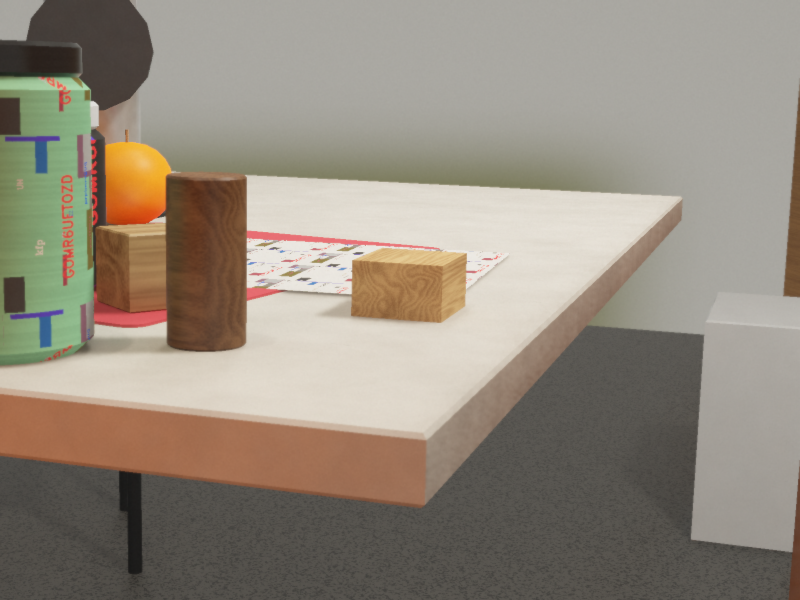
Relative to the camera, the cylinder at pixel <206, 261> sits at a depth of 58 cm.
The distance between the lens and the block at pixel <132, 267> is 66 cm.
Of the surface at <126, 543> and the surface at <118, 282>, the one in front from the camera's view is the surface at <118, 282>.
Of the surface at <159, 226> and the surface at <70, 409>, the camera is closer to the surface at <70, 409>.
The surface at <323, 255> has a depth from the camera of 89 cm.
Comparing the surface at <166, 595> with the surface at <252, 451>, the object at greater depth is the surface at <166, 595>.
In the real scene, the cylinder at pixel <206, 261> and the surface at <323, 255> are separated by 32 cm, point to point.
